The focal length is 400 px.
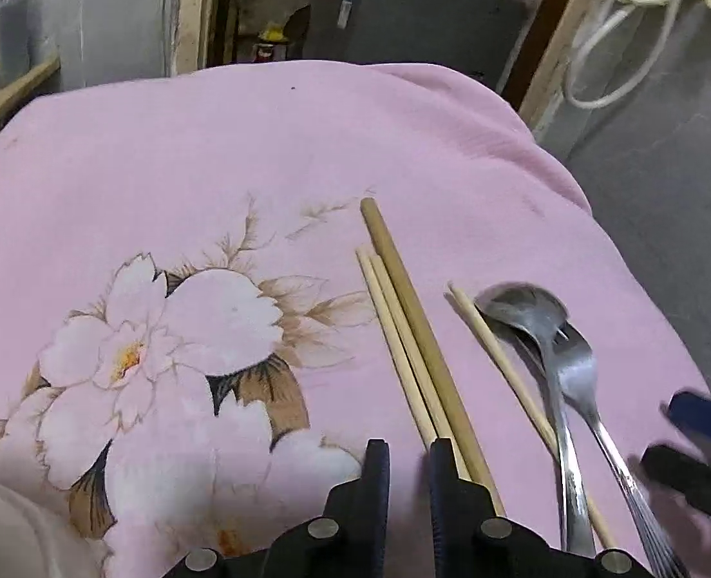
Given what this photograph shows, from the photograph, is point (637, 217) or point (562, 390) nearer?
point (562, 390)

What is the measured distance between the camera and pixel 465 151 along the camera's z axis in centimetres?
26.1

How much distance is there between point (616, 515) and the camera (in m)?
0.106

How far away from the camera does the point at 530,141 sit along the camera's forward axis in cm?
29.5

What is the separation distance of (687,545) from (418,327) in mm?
153

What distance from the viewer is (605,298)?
0.611ft

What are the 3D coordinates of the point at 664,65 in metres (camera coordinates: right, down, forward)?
(0.579, -0.487, 0.512)

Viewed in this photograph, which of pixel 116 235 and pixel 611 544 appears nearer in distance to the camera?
pixel 611 544

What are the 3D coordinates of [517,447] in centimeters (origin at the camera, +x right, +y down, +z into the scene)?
(5.8, 5.6, 12.5)

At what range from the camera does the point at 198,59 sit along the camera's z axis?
545 mm

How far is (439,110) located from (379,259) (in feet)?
0.562

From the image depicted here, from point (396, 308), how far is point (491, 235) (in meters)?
0.081

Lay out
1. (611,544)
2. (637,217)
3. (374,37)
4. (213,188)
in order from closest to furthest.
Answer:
(611,544)
(213,188)
(637,217)
(374,37)

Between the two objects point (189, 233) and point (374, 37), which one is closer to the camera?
point (189, 233)

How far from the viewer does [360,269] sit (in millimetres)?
173

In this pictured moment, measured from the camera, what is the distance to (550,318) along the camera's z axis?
15.2 cm

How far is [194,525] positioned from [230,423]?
3.4 centimetres

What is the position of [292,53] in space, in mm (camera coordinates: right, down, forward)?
(-283, -968, 1402)

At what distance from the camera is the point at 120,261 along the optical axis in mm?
152

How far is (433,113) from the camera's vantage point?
0.279 meters

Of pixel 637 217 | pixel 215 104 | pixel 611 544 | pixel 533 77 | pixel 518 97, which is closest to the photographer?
pixel 611 544

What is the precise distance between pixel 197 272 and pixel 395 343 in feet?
0.281

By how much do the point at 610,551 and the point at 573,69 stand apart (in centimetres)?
85.5
